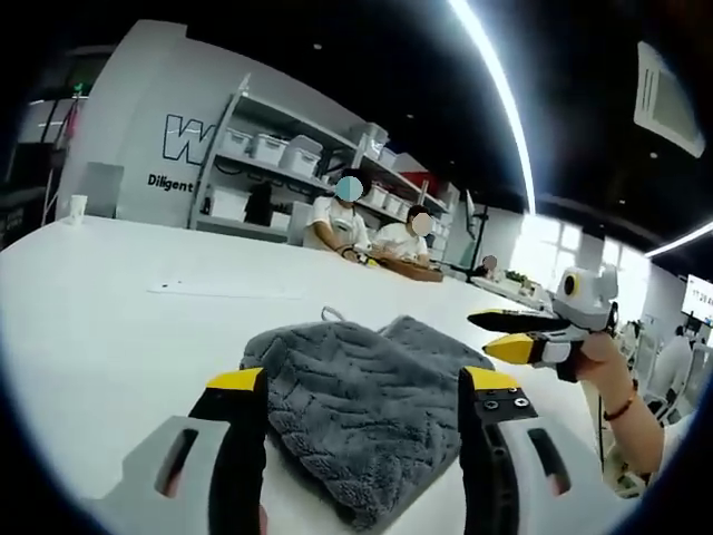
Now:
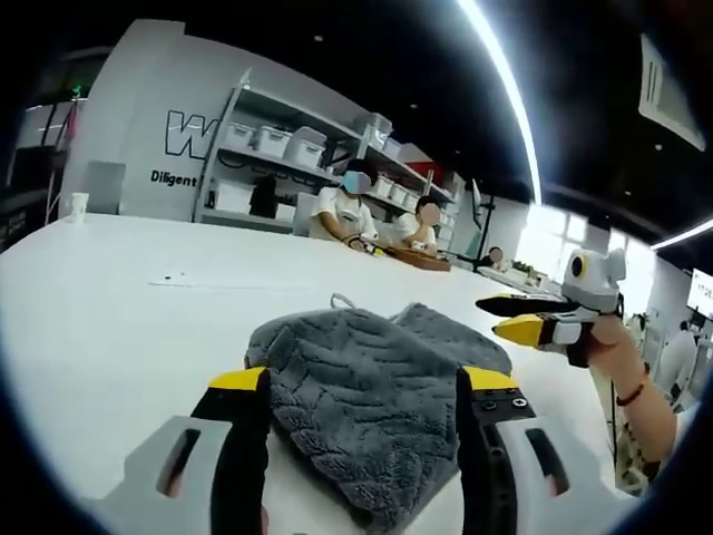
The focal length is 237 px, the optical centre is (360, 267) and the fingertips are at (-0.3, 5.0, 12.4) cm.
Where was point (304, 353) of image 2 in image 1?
[295, 363]
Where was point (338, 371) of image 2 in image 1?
[326, 380]
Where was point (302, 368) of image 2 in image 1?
[293, 377]
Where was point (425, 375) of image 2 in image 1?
[408, 385]
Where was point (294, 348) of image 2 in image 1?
[286, 358]
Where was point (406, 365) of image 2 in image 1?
[391, 375]
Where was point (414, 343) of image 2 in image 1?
[400, 355]
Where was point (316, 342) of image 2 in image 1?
[307, 353]
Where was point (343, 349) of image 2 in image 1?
[332, 360]
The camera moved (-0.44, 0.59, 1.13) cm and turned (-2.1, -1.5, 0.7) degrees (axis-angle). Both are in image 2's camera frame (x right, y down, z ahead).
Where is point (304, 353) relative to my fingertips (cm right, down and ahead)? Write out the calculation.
In image 1: (295, 363)
Lens distortion: small
With the camera's turn undone = (295, 363) rotated by (2.1, 1.5, -0.7) degrees = (304, 353)
Shift in x = 304 - 304 = 0 px, too small to triangulate
Depth by eye ≈ 14.7 cm
Right of the camera ≈ -3.7 cm
Down from the camera ≈ 5.8 cm
Offset = (right, down, depth) - fingertips = (-3.7, 5.8, 14.7) - (-0.3, 5.0, 12.4) = (-3.4, 0.8, 2.3) cm
If I closed now, would that point be between the fingertips? no
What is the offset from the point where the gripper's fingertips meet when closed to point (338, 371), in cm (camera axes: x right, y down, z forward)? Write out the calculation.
In image 1: (326, 380)
Lens distortion: small
With the camera's turn undone = (326, 380) rotated by (2.1, 1.5, -0.7) degrees = (334, 370)
Shift in x = 334 - 338 = -4 px, too small to triangulate
Depth by eye ≈ 14.6 cm
Right of the camera ≈ -1.5 cm
Down from the camera ≈ 7.0 cm
Offset = (right, down, depth) - fingertips = (-1.5, 7.0, 14.6) - (-0.3, 5.0, 12.4) = (-1.2, 2.0, 2.2) cm
If I closed now, would that point be between the fingertips? no
